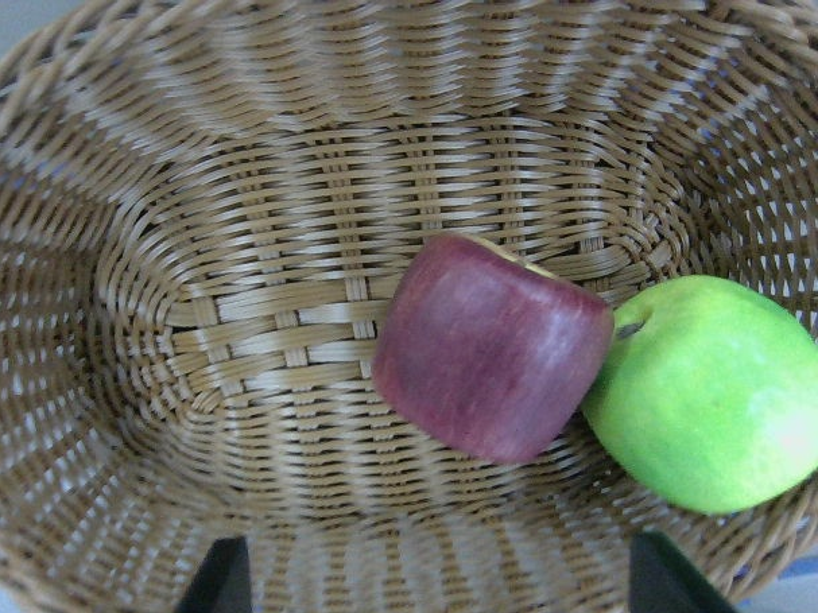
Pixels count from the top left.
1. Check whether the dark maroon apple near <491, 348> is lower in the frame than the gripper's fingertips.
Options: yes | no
no
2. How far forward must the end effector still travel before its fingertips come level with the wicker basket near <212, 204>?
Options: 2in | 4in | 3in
4in
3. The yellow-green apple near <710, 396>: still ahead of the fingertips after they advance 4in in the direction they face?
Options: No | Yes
No
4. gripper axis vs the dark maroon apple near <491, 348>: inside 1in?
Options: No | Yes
No
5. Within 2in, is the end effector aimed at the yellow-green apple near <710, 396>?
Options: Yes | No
No
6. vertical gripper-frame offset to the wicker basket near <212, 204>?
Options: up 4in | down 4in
up 4in
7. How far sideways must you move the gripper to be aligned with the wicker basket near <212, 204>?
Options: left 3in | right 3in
left 3in
